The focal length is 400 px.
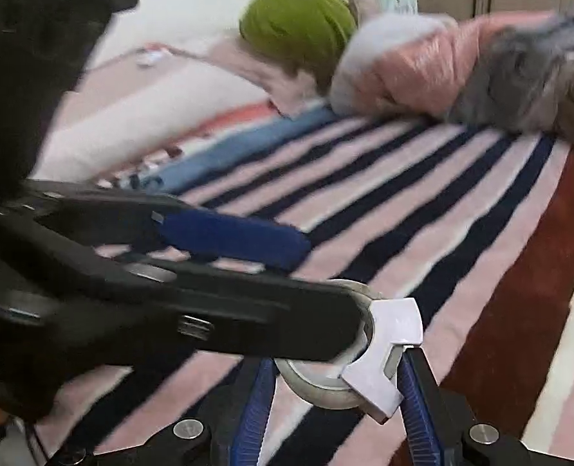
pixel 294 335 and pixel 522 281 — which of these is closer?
pixel 294 335

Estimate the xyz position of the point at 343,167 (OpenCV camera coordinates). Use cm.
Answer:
(7.8, -9.2, 54.3)

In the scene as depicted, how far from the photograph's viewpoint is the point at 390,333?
0.117 metres

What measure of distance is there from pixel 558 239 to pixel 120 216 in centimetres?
45.0

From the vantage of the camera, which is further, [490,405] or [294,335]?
[490,405]

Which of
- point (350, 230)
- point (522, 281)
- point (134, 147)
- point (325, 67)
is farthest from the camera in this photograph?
point (325, 67)

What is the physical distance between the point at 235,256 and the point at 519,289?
294 millimetres

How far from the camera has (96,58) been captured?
812 mm

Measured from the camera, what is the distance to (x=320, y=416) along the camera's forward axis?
251mm

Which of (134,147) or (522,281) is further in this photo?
(134,147)

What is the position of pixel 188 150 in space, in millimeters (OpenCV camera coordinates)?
(-158, -132, 608)

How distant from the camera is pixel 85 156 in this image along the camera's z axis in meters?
0.526

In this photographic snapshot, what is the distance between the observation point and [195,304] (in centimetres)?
7.3

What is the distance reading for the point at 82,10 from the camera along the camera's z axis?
0.378 feet

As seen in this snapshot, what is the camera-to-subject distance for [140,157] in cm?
58.6

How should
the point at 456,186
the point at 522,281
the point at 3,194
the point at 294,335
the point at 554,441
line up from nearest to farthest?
1. the point at 294,335
2. the point at 3,194
3. the point at 554,441
4. the point at 522,281
5. the point at 456,186

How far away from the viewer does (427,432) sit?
0.075 m

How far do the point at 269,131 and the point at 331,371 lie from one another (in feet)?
1.908

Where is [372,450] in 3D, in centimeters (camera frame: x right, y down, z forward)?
(5.3, 14.1, 22.4)

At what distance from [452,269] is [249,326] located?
325 mm

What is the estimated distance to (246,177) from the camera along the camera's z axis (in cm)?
53.3

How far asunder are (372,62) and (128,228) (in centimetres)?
59.1

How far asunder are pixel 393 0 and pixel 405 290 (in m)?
1.792
